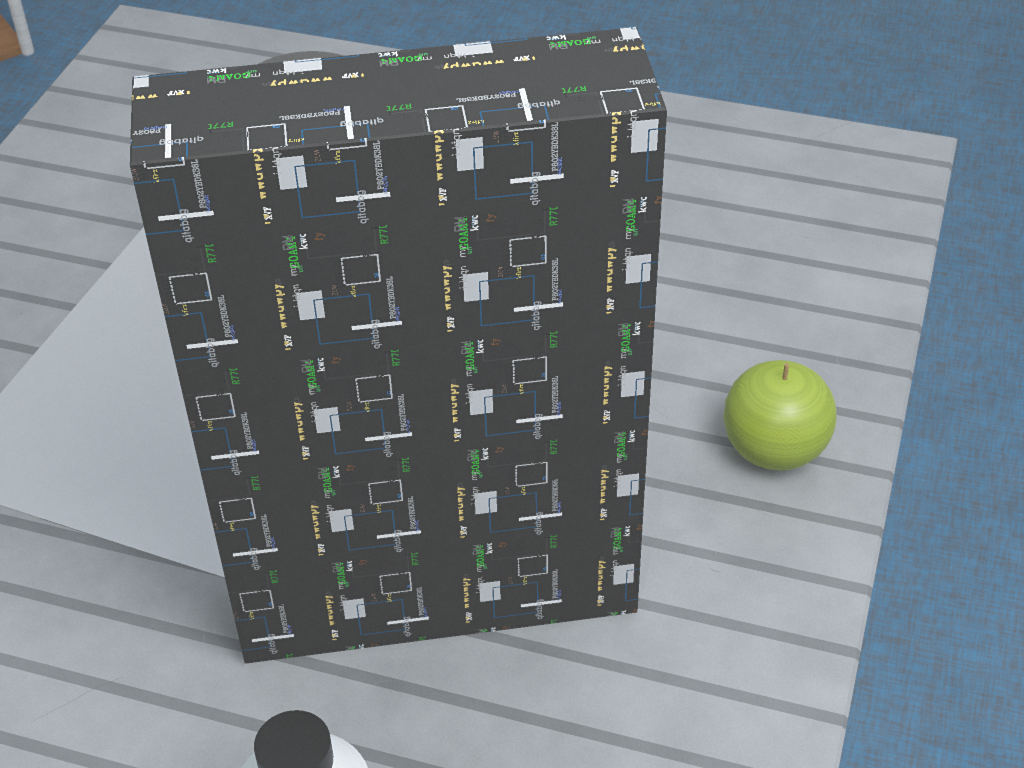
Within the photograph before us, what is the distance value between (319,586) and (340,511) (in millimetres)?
54

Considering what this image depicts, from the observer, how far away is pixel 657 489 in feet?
2.889

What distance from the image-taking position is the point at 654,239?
64.8 cm

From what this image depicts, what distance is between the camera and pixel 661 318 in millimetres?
975

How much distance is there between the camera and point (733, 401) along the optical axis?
868mm

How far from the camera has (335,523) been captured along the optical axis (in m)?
0.740

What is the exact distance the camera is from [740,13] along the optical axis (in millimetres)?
2338

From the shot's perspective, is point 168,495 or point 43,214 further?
point 43,214

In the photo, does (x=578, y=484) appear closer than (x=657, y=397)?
Yes

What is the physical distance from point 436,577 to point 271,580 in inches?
3.06

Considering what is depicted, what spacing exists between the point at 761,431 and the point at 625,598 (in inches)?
4.65

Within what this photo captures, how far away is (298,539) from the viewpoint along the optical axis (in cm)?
74.4

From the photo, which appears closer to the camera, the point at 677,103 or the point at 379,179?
the point at 379,179

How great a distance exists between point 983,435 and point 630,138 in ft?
4.074

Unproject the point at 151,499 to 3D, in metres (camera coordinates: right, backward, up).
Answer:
(-0.194, -0.881, -0.062)

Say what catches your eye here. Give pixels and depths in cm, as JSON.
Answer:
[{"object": "box", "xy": [413, 329], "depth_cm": 66.3}]

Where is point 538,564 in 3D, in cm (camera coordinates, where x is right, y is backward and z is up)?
(1.3, -78.2, -8.6)

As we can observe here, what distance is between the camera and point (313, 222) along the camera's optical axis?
61.7cm
